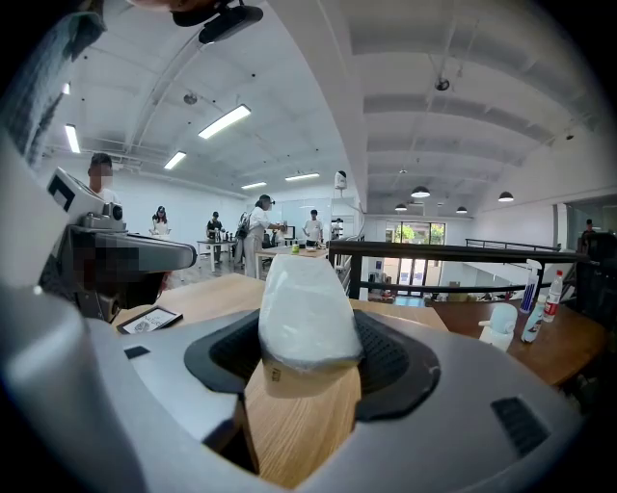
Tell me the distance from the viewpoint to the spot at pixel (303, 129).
Close to 10.6 feet.
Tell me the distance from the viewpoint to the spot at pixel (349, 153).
Close to 6.1 feet.
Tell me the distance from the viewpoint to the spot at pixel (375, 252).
Close to 2.4 feet.
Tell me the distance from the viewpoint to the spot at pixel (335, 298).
Close to 0.3 feet.
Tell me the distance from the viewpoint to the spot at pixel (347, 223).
Close to 17.5 feet.
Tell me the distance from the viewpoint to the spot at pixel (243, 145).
Close to 12.4 feet.
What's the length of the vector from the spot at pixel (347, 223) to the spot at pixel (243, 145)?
Straight line: 14.5 feet.
